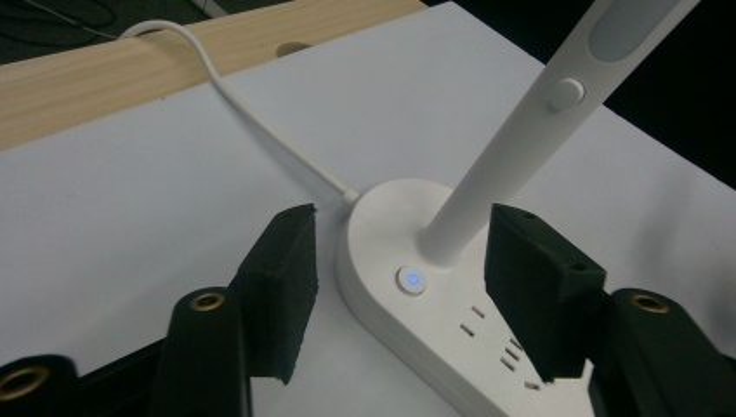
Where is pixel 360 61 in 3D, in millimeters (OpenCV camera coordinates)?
(-7, -136, 347)

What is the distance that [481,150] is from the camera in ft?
1.062

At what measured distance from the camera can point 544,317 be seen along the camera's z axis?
0.251ft

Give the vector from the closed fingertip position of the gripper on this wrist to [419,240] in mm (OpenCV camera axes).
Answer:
(18, 10, 90)

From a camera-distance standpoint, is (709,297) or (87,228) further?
(709,297)

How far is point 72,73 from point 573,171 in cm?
41.4

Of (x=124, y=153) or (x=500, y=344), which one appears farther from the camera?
(x=124, y=153)

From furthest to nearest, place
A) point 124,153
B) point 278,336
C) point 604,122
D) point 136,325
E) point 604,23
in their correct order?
point 604,122 > point 124,153 > point 136,325 > point 604,23 > point 278,336

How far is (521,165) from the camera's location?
0.142 meters

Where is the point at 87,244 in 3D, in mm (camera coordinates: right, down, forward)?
(-139, 17, 186)

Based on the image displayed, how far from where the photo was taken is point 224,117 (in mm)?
260

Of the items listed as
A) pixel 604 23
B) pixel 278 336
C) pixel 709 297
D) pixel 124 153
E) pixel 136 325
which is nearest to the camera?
pixel 278 336

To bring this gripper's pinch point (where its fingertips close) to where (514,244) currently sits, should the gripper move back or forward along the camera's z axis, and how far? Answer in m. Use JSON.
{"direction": "back", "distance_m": 0.027}

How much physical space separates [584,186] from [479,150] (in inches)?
4.06

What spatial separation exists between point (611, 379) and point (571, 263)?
0.067 feet

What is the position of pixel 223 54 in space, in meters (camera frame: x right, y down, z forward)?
(-0.129, -0.137, 0.333)

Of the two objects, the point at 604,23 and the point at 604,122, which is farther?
the point at 604,122

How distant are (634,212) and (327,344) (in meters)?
0.304

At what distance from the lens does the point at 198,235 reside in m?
0.205

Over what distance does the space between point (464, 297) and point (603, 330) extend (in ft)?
0.426

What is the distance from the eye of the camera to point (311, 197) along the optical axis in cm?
24.2

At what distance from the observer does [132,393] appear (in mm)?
60

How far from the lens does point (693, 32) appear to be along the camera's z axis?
1.566 ft

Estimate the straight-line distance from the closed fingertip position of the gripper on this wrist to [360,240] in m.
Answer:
0.085

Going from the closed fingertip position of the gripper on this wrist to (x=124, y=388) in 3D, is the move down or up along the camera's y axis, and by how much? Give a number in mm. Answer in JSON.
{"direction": "down", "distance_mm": 21}

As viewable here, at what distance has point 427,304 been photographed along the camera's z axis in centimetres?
18.7

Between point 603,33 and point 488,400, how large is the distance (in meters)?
0.150
